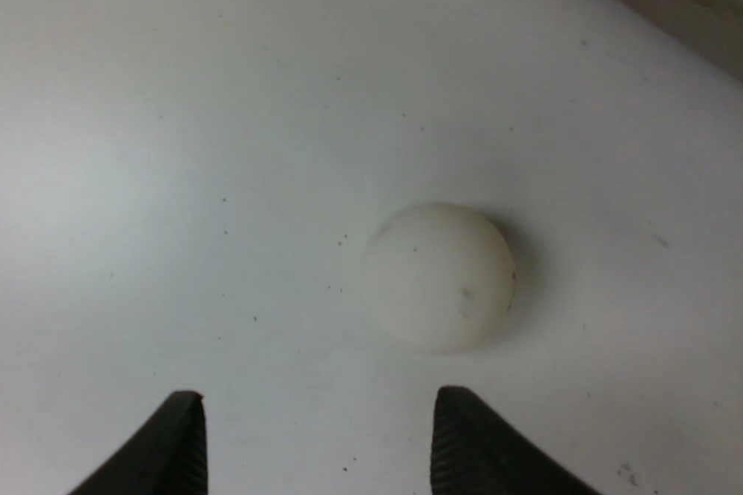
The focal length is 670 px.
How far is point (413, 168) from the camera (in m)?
0.19
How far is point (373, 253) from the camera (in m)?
0.19
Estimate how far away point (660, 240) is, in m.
0.19
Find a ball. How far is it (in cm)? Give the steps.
Position in the image: (439, 275)
Opposite edges: (363, 293), (513, 263)
Apparent size = √((513 − 363)² + (293 − 263)²) = 153 px
True size ≈ 4.3 cm
Depth = focal length × true size ÷ apparent size = 670 × 4.3 ÷ 153 = 18.8 cm
